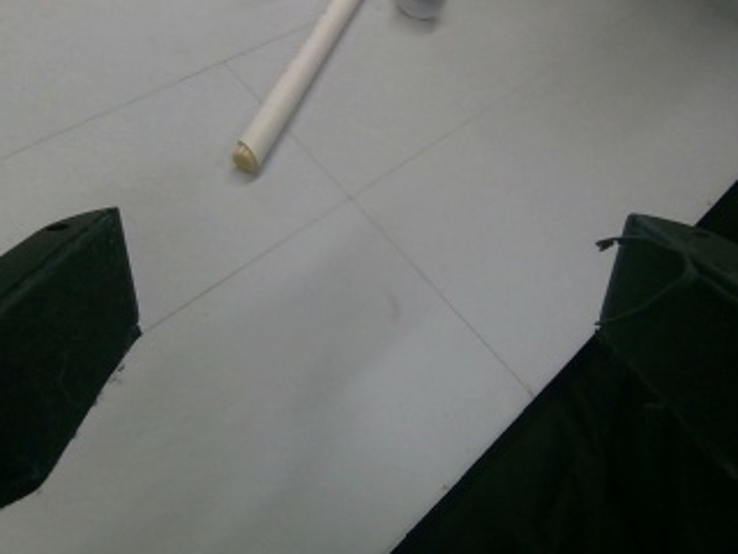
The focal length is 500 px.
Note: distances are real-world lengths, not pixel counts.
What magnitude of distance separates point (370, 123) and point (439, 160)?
36 millimetres

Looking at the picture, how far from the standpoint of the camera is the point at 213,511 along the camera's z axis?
15.0cm

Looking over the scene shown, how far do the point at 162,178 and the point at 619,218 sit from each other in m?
0.21

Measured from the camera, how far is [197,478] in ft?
0.50

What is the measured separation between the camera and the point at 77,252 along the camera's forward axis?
0.232 feet

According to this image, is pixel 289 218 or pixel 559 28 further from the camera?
pixel 559 28

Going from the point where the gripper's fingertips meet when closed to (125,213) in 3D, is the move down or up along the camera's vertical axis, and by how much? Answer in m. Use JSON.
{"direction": "up", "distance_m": 0.020}

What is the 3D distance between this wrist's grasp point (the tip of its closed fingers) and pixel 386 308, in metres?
0.09

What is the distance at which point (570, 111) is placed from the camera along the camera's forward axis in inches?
10.50

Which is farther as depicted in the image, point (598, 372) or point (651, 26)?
point (651, 26)

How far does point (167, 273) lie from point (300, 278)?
0.05 meters

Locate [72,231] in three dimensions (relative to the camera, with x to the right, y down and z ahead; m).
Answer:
(-0.046, -0.007, 0.074)

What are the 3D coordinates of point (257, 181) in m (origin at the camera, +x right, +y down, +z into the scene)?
(-0.047, -0.040, 0.204)

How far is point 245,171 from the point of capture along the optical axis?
0.21 meters

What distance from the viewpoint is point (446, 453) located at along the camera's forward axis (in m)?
0.18

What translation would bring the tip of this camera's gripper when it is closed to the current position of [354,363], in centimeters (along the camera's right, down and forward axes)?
(-0.3, 3.6, 7.4)

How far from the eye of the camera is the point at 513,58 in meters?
0.28

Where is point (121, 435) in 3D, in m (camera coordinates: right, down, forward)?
(-0.079, 0.050, 0.153)

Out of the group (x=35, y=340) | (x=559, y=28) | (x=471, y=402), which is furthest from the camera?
(x=559, y=28)

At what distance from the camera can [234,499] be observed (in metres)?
0.15

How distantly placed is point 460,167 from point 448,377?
9.9 centimetres

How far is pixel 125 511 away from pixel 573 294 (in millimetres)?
186

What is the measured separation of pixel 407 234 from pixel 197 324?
9.2 centimetres

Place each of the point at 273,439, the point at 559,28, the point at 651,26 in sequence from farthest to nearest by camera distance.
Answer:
the point at 651,26, the point at 559,28, the point at 273,439

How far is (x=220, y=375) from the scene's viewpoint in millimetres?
168

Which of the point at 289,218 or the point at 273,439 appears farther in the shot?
the point at 289,218

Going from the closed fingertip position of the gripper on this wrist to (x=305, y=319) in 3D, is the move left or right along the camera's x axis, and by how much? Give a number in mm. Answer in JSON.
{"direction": "left", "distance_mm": 21}
